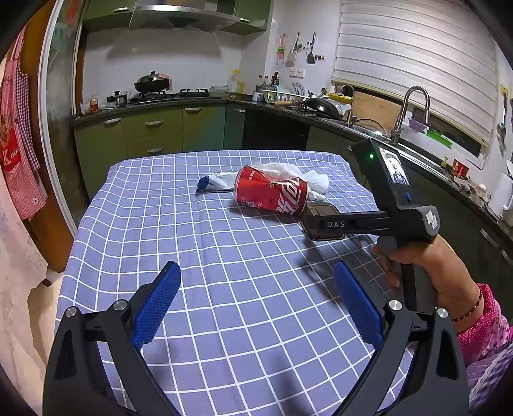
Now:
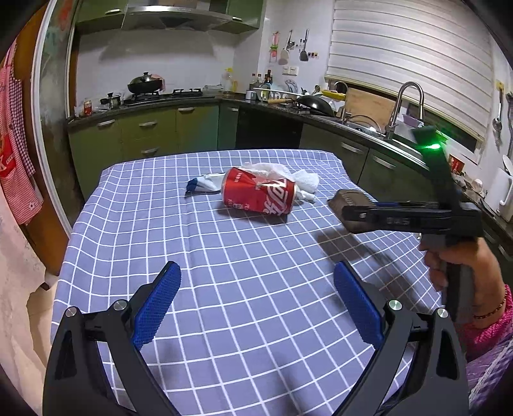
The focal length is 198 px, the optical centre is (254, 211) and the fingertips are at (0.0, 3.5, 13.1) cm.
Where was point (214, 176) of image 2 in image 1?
[225, 175]
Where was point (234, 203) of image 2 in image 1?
[247, 201]
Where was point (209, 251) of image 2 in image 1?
[222, 248]
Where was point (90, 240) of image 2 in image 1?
[98, 235]
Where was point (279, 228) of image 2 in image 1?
[292, 227]
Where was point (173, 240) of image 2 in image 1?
[185, 237]
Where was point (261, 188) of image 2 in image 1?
[274, 186]
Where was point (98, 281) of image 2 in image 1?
[106, 277]
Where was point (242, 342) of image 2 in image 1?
[257, 341]
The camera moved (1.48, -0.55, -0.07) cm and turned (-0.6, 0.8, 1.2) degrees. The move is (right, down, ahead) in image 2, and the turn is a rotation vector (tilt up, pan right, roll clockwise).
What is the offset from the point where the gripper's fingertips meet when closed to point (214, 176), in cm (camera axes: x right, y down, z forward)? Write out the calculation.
Same point in image 1: (225, 175)
Lens distortion: small
With the camera's turn undone = (225, 175) rotated by (0.6, -0.8, -1.2) degrees = (221, 173)
Shift in x = 221 - 214 = 7 px, too small to triangulate
Estimated depth ≈ 36.3 cm
Right of the camera ≈ -7.5 cm
Down from the camera ≈ -6.5 cm
From the fingertips = (right, down, depth) - fingertips = (-7.5, -6.5, 36.3) - (0.0, 3.5, 13.1) = (-7.5, -10.0, 23.2) cm
Between the fingers? no
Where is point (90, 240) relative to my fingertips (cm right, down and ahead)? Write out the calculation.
Same point in image 1: (98, 235)
Lens distortion: too large to triangulate
Estimated depth ≈ 20.7 cm
Right of the camera ≈ -23.2 cm
Down from the camera ≈ 4.2 cm
From the fingertips = (right, down, depth) - fingertips = (-23.2, 4.2, 20.7) - (0.0, 3.5, 13.1) = (-23.2, 0.7, 7.6) cm
Between the fingers? no
